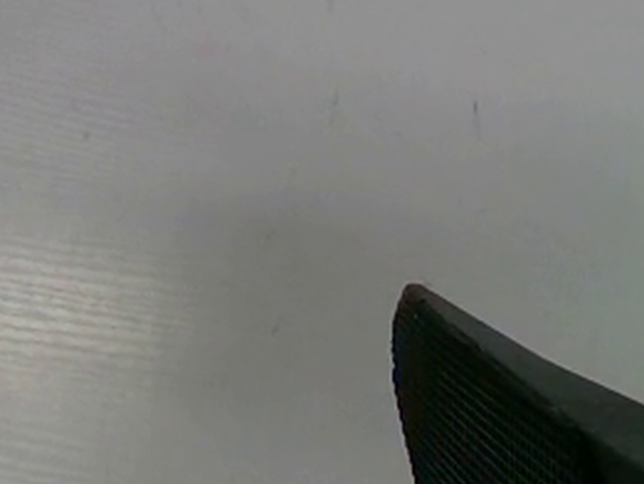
Verify: the point at (561, 188) has smaller depth from the camera than the point at (465, 364). Yes or no? no
What is the true 3D distance from the point at (403, 92) to the point at (265, 255) in millimetres? 100 millimeters
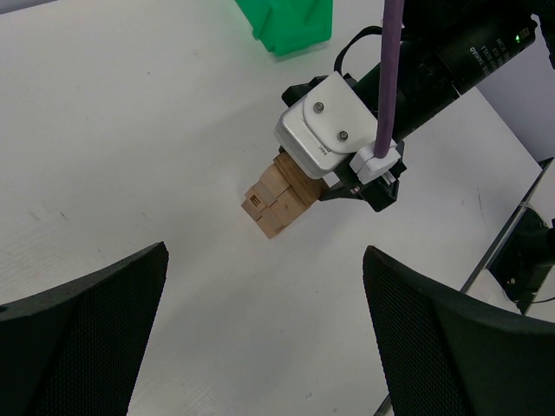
Verify: the point at (390, 90) has smaller depth from the camera than the point at (57, 92). Yes or no? yes
What is the true 3D distance from the point at (88, 292) to the point at (390, 90) in millimetres? 136 millimeters
